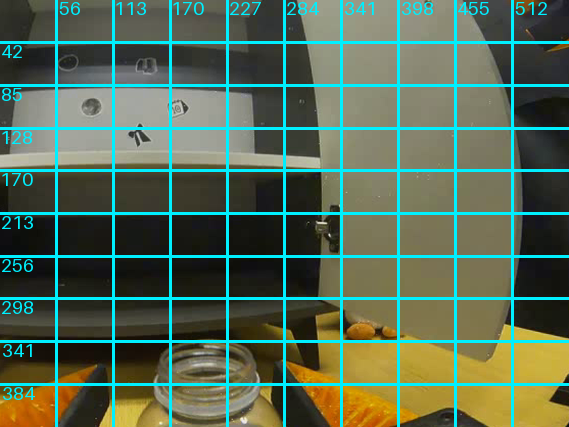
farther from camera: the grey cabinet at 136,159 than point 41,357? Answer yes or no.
No

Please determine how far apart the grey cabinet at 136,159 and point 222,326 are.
23.1 cm

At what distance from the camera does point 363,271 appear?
34.7 cm

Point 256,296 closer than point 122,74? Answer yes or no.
Yes

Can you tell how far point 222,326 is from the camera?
35.1 cm

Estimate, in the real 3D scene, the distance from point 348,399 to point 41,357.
47.7 cm

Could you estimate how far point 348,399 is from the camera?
11.0 cm

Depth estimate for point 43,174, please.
31.0 cm

